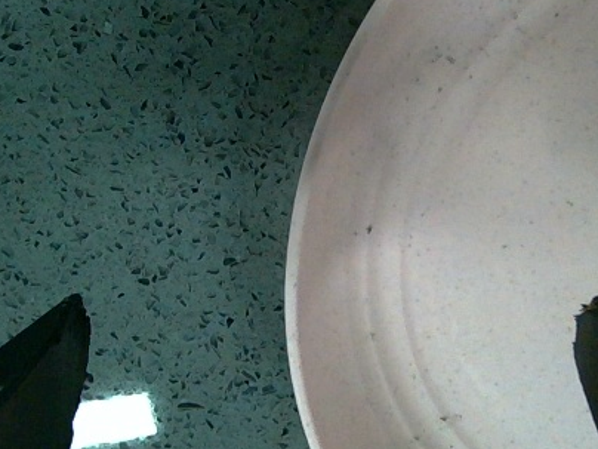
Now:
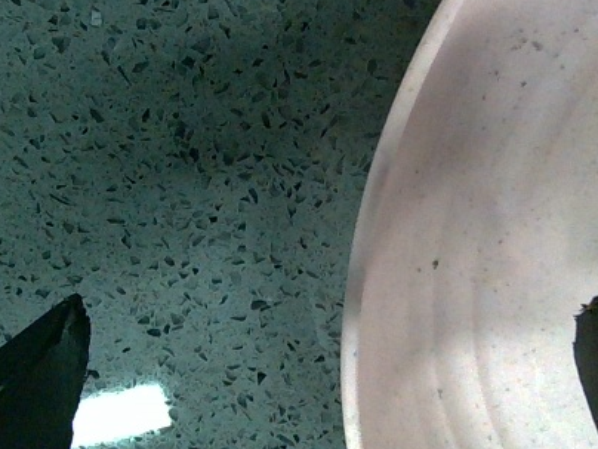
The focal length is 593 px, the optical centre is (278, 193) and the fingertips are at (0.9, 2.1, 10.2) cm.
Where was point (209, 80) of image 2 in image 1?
[195, 79]
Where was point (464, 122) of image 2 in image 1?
[391, 117]
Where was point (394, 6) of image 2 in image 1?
[340, 27]
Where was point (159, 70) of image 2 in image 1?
[155, 70]
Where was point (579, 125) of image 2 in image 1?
[484, 123]
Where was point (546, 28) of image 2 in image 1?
[457, 46]
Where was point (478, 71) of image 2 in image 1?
[402, 78]
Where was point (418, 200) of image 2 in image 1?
[354, 176]
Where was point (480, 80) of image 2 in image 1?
[403, 85]
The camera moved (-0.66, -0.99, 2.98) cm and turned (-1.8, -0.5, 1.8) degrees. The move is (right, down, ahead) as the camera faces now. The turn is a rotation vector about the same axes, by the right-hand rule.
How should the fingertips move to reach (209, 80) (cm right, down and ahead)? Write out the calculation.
Match in image 1: (195, 79)
Lens distortion: small
Corrected for the turn = (195, 79) rotated by (1.8, 0.5, -1.8) degrees = (196, 62)
Parallax in y = 62 - 80 = -18 px
Pixels from centre = 62 - 193 = -131 px
Depth = (focal length × move down - pixels from centre × move ahead) / parallax = (593 × (-0.99) - (-131) × 2.98) / (-18) = (-587.07 - (-390.38)) / (-18) = -196.69 / (-18) = 10.9 cm
Right of the camera = (x - centre x) × depth / focal length = (209 - 278) × 10.9 / 593 = -1.3 cm
Down from the camera = (y - centre y) × depth / focal length = (80 - 193) × 10.9 / 593 = -2.1 cm
From the fingertips = (right, down, depth) - fingertips = (-1.3, -2.1, 10.9) - (0.9, 2.1, 10.2) = (-2.2, -4.2, 0.7) cm
Between the fingers? no
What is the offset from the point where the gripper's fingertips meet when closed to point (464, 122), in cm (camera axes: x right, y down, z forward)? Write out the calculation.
Match in image 1: (391, 117)
Lens distortion: small
Corrected for the turn = (391, 117) rotated by (1.8, 0.5, -1.8) degrees = (394, 94)
Parallax in x = 394 - 464 = -70 px
Pixels from centre = 394 - 278 = 116 px
Depth = (focal length × move right - pixels from centre × move ahead) / parallax = (593 × (-0.66) - 116 × 2.98) / (-70) = (-391.38 - 345.68) / (-70) = -737.06 / (-70) = 10.5 cm
Right of the camera = (x - centre x) × depth / focal length = (464 - 278) × 10.5 / 593 = 3.3 cm
Down from the camera = (y - centre y) × depth / focal length = (122 - 193) × 10.5 / 593 = -1.3 cm
From the fingertips = (right, down, depth) - fingertips = (3.3, -1.3, 10.5) - (0.9, 2.1, 10.2) = (2.4, -3.4, 0.3) cm
Between the fingers? no
